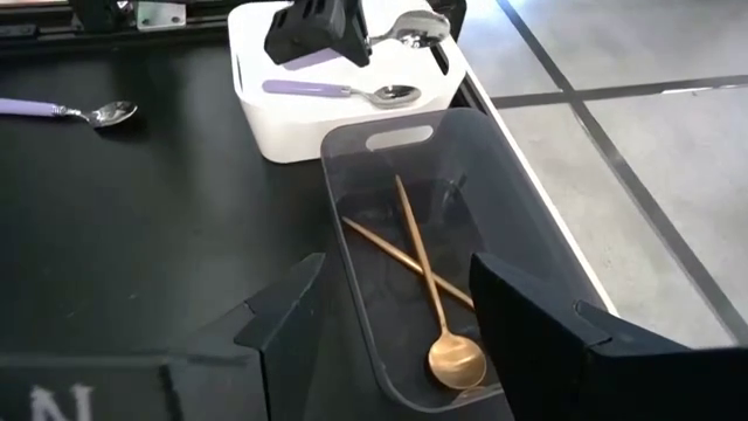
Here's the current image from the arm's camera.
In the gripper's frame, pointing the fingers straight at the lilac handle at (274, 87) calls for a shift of 115 mm left and 34 mm up.
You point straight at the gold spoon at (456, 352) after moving 49 mm right and 133 mm down.
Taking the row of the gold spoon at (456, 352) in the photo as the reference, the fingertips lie above it.
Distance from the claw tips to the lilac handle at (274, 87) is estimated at 350 mm.
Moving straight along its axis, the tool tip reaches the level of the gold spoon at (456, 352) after 119 mm.
